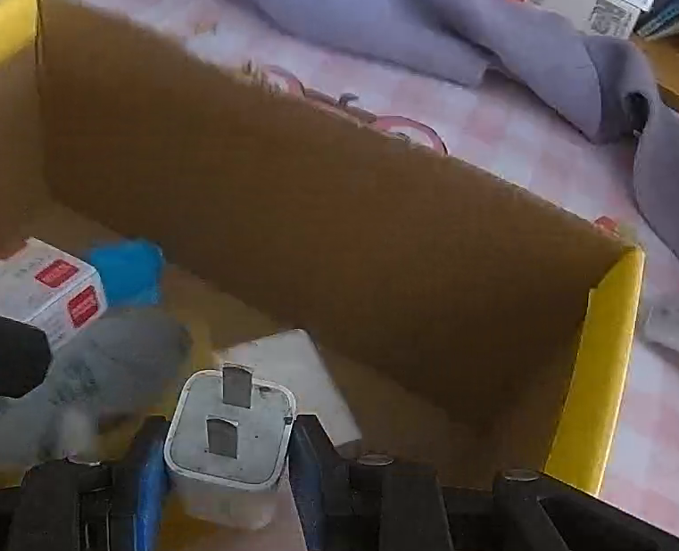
Checking: how far is pixel <459, 453> from my camera right now?
(A) 36 millimeters
(B) 262 millimeters
(C) 135 millimeters
(D) 69 millimeters
B
Checking: how far is pixel <64, 5> from my camera right now?
(A) 216 millimeters
(B) 405 millimeters
(C) 115 millimeters
A
Checking: how far is pixel <443, 201> from my camera right now?
(A) 110 millimeters
(B) 208 millimeters
B
Checking: how far is pixel <625, 56> from my camera right now?
(A) 428 millimeters
(B) 195 millimeters
A
Checking: how far is pixel <569, 275> from my camera right now?
(A) 203 millimeters
(B) 417 millimeters
A
Checking: how far is pixel <269, 73> from my camera right now?
(A) 412 millimeters
(B) 219 millimeters
(C) 774 millimeters
A
How far back from the lens is pixel <316, 260>?
(A) 247 millimeters
(B) 388 millimeters
(C) 610 millimeters
A
distance from pixel <459, 453> to pixel <569, 275>?
(A) 62 millimeters
(B) 95 millimeters
B
